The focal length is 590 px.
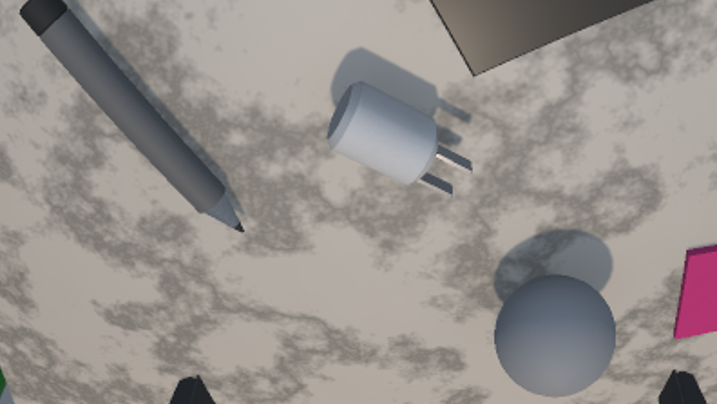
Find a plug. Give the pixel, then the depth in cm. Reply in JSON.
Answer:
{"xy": [390, 138], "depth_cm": 19.5}

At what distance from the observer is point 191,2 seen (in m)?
0.196

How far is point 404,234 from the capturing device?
0.259 m

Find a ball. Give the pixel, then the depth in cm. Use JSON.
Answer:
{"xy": [554, 336], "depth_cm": 22.8}

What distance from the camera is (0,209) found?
0.882 ft

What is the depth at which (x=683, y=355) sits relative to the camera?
0.306 m

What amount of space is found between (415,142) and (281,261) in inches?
4.23

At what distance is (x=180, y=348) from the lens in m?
0.330

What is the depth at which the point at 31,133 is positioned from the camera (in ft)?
0.778

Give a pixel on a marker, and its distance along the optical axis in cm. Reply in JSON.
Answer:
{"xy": [125, 105], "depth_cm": 20.9}

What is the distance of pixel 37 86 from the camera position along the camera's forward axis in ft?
0.726

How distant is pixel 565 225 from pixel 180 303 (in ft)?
0.654

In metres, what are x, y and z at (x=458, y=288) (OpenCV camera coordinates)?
(0.048, 0.042, 0.279)

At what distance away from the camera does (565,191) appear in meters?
0.236

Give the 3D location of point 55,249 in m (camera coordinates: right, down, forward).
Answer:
(-0.161, 0.023, 0.284)
